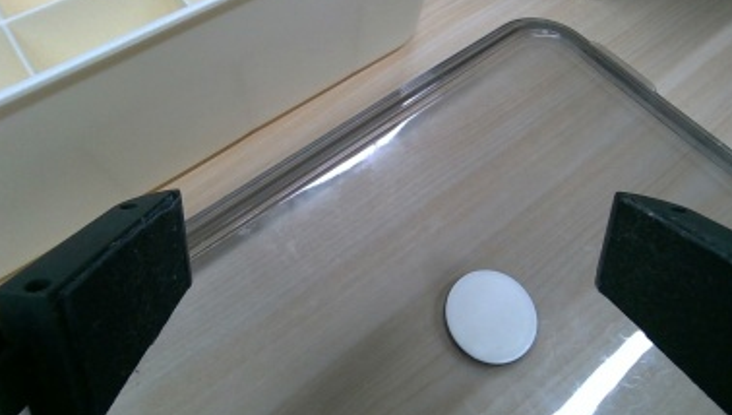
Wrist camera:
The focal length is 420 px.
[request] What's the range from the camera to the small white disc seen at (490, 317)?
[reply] 158mm.
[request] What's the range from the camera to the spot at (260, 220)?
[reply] 175mm.
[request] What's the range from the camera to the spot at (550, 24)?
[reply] 235mm.
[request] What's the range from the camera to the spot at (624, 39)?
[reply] 236mm.
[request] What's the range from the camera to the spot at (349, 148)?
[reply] 193mm.
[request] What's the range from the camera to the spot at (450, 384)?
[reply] 152mm.
